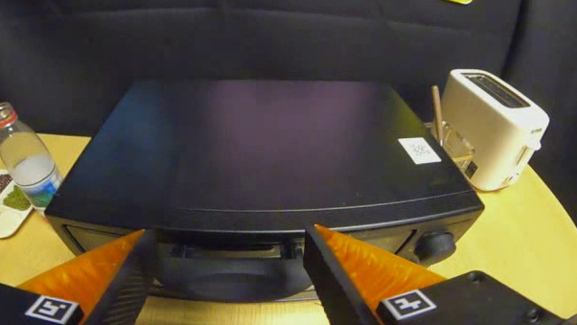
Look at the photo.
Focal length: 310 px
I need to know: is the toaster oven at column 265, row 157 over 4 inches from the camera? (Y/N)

Y

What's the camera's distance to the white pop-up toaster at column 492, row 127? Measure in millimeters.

464 millimeters

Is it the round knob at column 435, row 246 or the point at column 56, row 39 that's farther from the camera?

the point at column 56, row 39

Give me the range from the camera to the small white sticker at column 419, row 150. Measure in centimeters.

27.1 centimeters

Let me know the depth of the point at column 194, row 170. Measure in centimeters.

22.7 centimeters

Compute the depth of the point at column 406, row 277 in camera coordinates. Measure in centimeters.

10.9 centimeters

